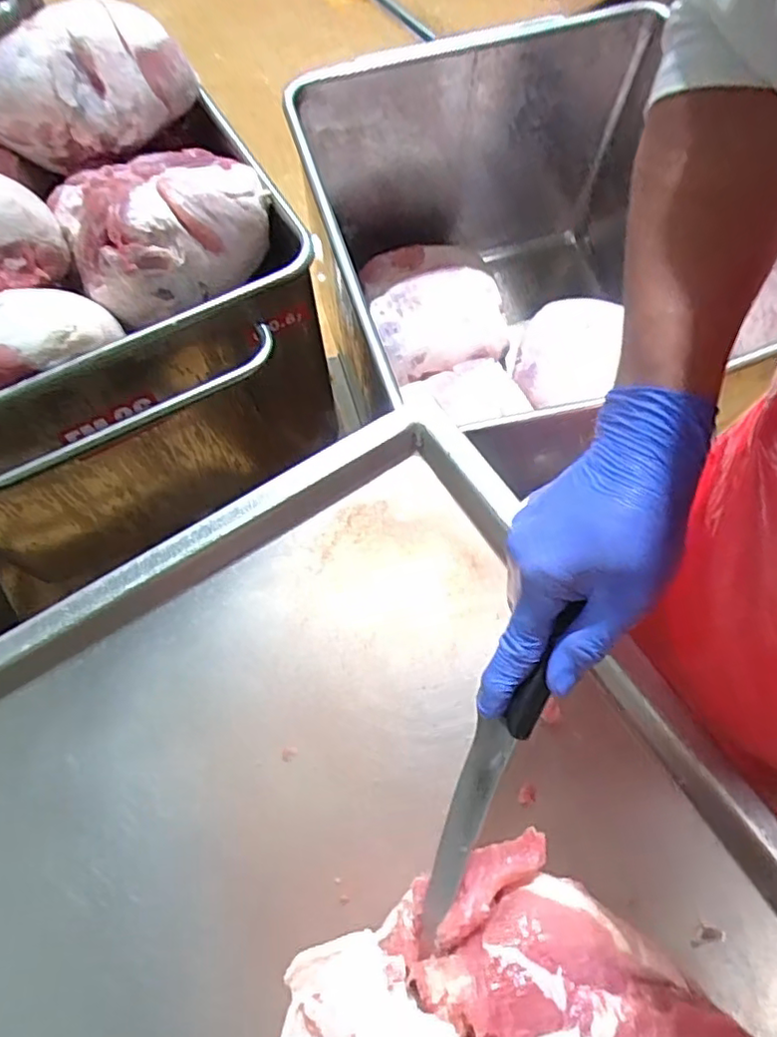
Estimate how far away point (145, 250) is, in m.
0.819
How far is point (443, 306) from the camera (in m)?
1.237
